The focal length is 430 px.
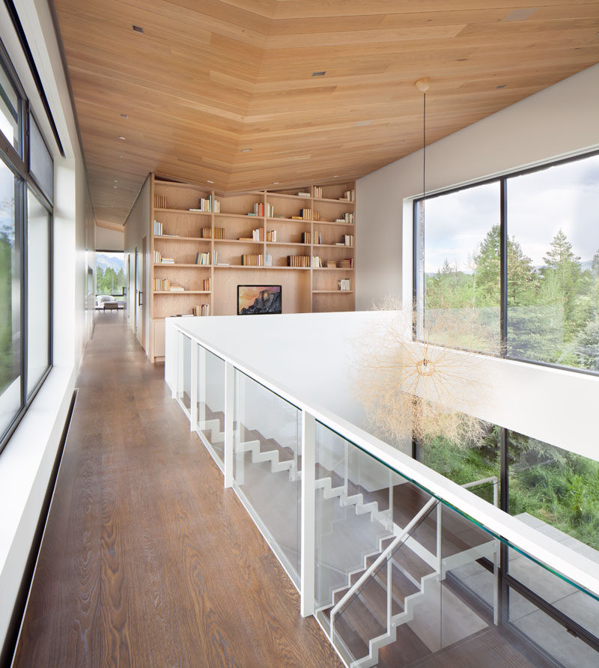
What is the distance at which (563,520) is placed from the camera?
5.03 m

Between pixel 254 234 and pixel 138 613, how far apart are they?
676 centimetres

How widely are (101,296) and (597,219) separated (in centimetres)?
1888

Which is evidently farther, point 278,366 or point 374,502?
point 278,366

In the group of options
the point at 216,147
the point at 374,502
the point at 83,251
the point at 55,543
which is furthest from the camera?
the point at 83,251

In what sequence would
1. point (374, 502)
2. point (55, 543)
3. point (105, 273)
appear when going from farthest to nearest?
point (105, 273) → point (55, 543) → point (374, 502)

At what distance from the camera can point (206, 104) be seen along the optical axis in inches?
160

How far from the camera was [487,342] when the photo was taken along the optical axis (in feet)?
18.5

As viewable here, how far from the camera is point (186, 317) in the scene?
217 inches

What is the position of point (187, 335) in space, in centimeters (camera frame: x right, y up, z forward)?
(-111, -2, 423)

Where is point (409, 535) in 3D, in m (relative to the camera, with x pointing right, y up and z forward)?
(0.28, -0.52, 1.10)

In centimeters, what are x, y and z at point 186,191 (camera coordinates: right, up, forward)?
(-197, 248, 745)

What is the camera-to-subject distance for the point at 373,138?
576 centimetres

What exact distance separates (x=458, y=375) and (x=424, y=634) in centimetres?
534

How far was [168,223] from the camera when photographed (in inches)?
289

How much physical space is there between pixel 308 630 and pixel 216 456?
164 cm

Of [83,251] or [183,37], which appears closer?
[183,37]

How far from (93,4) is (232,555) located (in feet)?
11.1

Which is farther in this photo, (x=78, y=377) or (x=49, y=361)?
(x=78, y=377)

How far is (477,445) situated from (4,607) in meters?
5.73

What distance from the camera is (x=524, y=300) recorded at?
5160 mm

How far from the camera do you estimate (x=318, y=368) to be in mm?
6367

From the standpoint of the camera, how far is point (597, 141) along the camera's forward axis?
13.6ft
